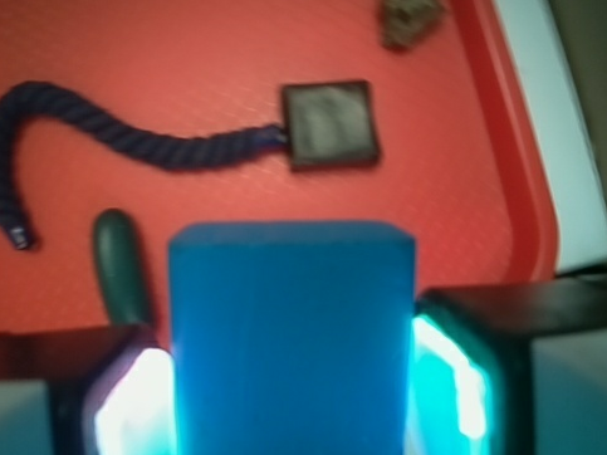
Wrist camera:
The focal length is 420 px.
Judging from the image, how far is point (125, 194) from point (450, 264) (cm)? 18.5 centimeters
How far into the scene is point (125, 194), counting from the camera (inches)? 8.9 inches
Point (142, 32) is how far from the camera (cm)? 22.6 centimeters
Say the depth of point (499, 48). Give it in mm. 212 millimeters
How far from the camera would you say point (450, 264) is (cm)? 23.0 centimeters
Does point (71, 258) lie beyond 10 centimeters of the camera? yep
